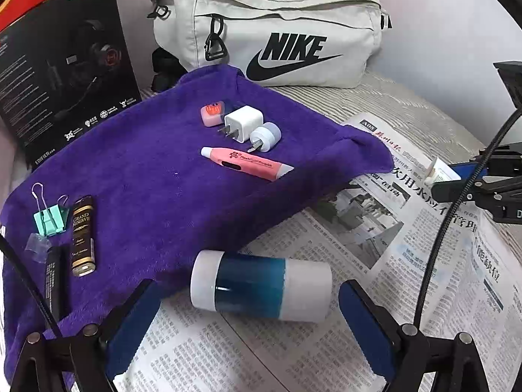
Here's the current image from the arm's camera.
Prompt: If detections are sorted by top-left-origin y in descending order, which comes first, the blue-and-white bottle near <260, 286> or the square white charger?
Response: the blue-and-white bottle

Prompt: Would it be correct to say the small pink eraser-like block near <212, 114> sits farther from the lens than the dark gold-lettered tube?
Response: yes

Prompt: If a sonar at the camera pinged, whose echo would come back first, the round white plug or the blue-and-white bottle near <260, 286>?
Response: the blue-and-white bottle

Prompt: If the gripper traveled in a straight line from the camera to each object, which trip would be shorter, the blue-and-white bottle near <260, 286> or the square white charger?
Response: the blue-and-white bottle

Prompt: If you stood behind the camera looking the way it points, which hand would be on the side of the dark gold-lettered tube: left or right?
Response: left

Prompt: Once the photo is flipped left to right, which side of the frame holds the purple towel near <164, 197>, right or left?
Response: right

